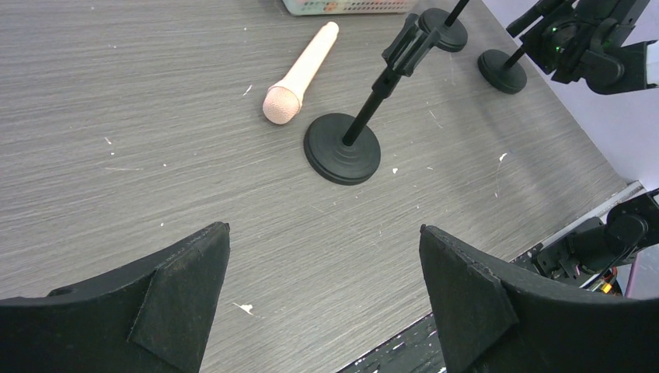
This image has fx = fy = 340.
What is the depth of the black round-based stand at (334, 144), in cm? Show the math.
True size: about 10.8 cm
Endpoints: (309, 127), (374, 172)
Size in the image = sqrt((374 - 309)^2 + (172 - 127)^2) = 79 px
Distance from the camera = focal length * true size / size in the image = 340 * 10.8 / 79 = 46.5 cm
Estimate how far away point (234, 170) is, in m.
0.415
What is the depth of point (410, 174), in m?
0.505
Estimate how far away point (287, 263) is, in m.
0.386
